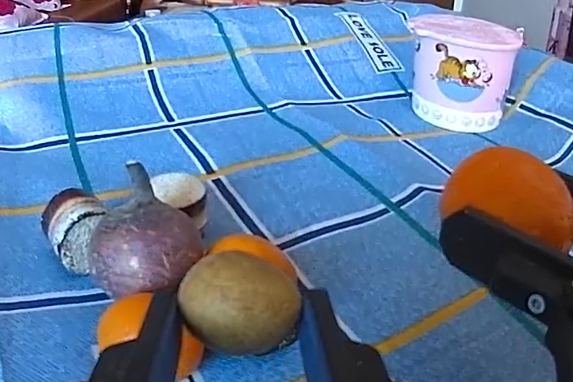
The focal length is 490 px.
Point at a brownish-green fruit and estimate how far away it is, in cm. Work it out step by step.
Position in the image: (242, 302)
Opposite edges: (227, 354), (250, 254)
Apparent span = √((250 − 227)² + (354 − 254)²) = 103 px
Actual span ≈ 2.5 cm
Distance from the camera = focal length × actual span / apparent span = 490 × 2.5 / 103 = 11.9 cm
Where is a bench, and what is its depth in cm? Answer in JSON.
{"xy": [334, 130], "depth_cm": 34.6}
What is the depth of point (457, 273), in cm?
22.1
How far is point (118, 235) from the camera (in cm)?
18.7
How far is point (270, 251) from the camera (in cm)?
20.1
